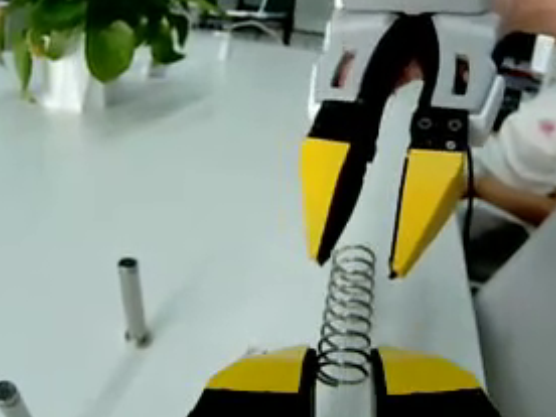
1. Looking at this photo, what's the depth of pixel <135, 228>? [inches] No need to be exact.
around 14 inches
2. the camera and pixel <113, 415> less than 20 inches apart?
yes
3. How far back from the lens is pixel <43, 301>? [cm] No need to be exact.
around 26 centimetres
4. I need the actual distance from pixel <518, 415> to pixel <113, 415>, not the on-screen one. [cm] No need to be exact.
around 24 centimetres
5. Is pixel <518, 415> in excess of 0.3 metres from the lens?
no
